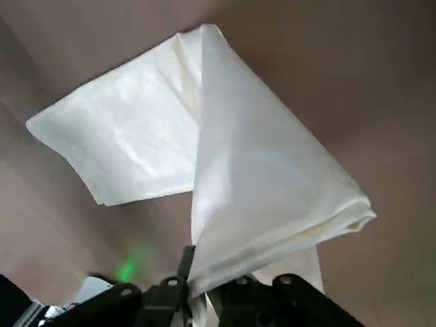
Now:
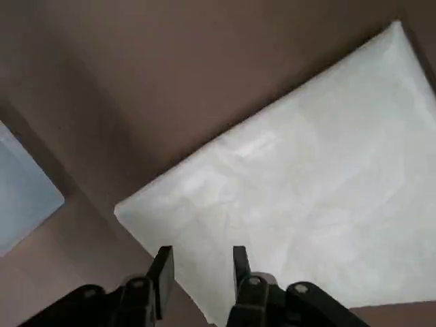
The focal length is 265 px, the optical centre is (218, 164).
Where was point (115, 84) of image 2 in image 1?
[16, 24]
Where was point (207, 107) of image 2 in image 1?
[83, 57]
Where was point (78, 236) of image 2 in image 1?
[3, 134]
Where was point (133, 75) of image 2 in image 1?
[29, 22]
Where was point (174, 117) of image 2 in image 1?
[62, 59]
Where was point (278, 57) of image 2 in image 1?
[121, 35]
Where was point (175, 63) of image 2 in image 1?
[58, 21]
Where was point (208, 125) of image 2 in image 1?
[85, 69]
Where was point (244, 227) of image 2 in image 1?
[111, 139]
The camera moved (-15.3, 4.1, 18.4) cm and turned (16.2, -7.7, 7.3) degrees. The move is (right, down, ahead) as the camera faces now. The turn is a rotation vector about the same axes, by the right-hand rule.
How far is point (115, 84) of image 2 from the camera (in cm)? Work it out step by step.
In image 1: (16, 24)
Lens distortion: small
Corrected for the turn = (16, 24) rotated by (-16.2, 7.7, -7.3) degrees = (72, 136)
Shift in y = 136 − 84 = 52 px
Pixels from centre = 136 − 164 = -28 px
Depth = (focal length × move down − pixels from centre × move ahead) ÷ shift = (265 × 4.1 − (-28) × 18.4) ÷ 52 = (1086.5 − (-515.2)) ÷ 52 = 1601.7 ÷ 52 = 30.8 cm
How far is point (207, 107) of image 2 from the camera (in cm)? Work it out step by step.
In image 1: (83, 57)
Lens distortion: small
Corrected for the turn = (83, 57) rotated by (-16.2, 7.7, -7.3) degrees = (125, 154)
Shift in x = 125 − 207 = -82 px
Pixels from centre = 125 − 218 = -93 px
Depth = (focal length × move right − pixels from centre × move ahead) ÷ shift = (265 × (-15.3) − (-93) × 18.4) ÷ (-82) = (-4054.5 − (-1711.2)) ÷ (-82) = -2343.3 ÷ (-82) = 28.6 cm
